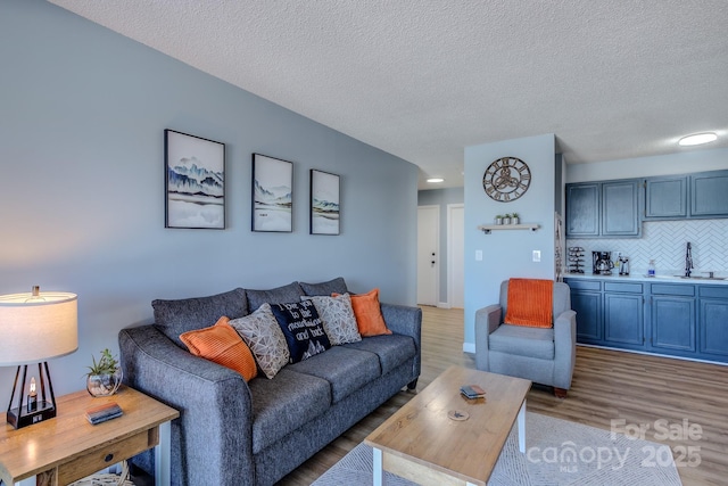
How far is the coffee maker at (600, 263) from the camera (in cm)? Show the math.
Endpoints: (602, 251), (602, 275)
Actual span: about 31.1 cm
Span in the image = 275 - 251 = 24 px
Focal length: about 360 px
Distance = focal length * actual span / span in the image = 360 * 31.1 / 24 = 466.5 cm
